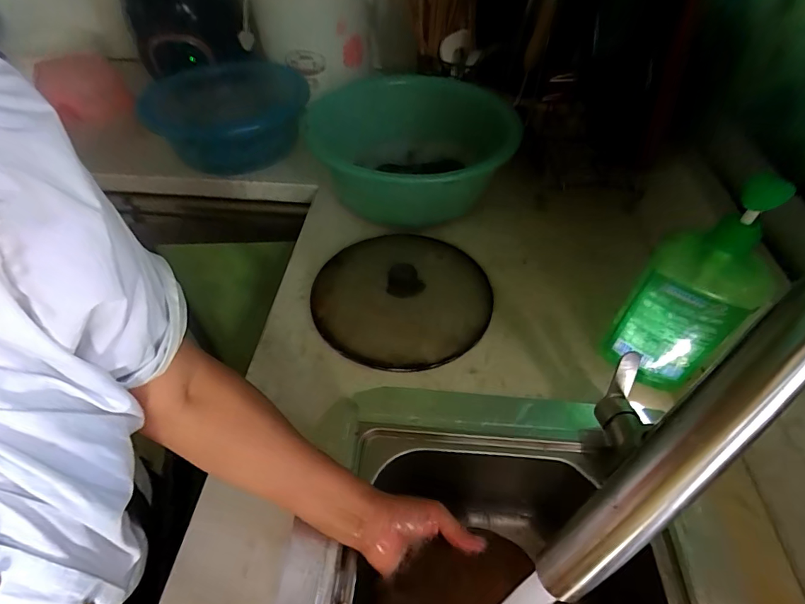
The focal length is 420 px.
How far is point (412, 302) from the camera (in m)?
0.582
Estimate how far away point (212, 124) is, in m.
0.812
